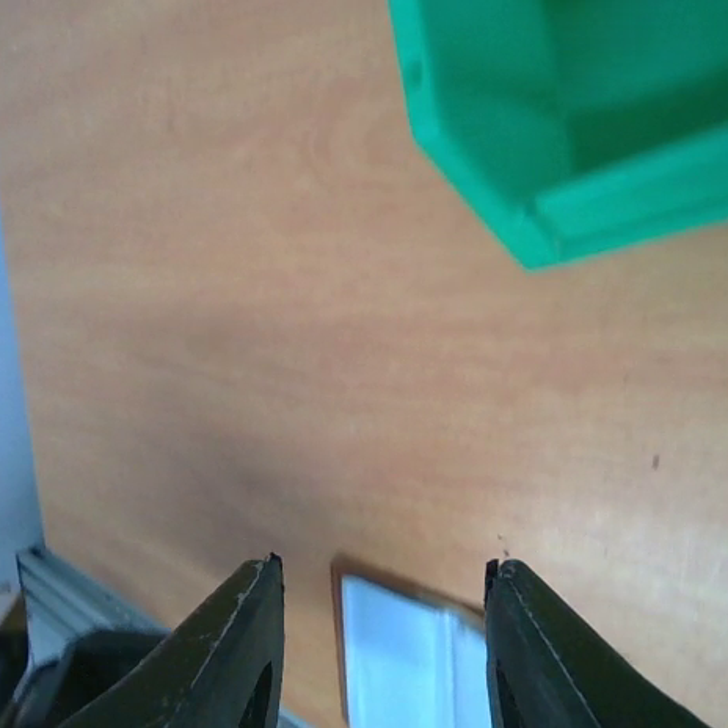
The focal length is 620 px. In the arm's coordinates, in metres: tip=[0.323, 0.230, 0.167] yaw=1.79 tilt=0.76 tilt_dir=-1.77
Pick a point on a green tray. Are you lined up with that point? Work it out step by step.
Green tray: pixel (595, 126)
Going straight down, the gripper lands at: (684, 414)
Error right in the picture ≈ -0.035 m
Error up in the picture ≈ 0.098 m
Picture right, in the arm's axes = (cos(yaw), sin(yaw)) = (cos(1.79), sin(1.79)) = (-0.217, 0.976)
Picture up, in the arm's axes = (-sin(yaw), cos(yaw)) = (-0.976, -0.217)
Move = error right × picture right + error up × picture up = -0.035 × (-0.217, 0.976) + 0.098 × (-0.976, -0.217) = (-0.088, -0.055) m
New position = tip + move = (0.323, 0.230) + (-0.088, -0.055) = (0.235, 0.175) m
Length of the move = √((-0.088)² + (-0.055)²) = 0.104 m
Lined up (within 0.02 m)? 0.104 ≥ 0.02, so no
